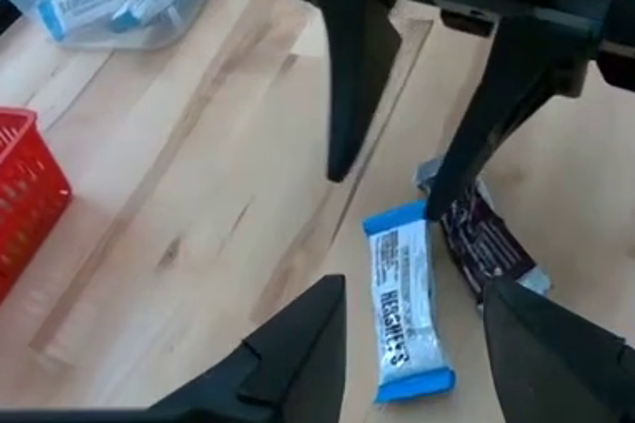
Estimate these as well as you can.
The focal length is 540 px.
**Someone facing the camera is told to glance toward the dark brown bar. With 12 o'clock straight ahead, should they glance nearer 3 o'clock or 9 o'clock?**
9 o'clock.

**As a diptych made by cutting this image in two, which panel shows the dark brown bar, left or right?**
Right.

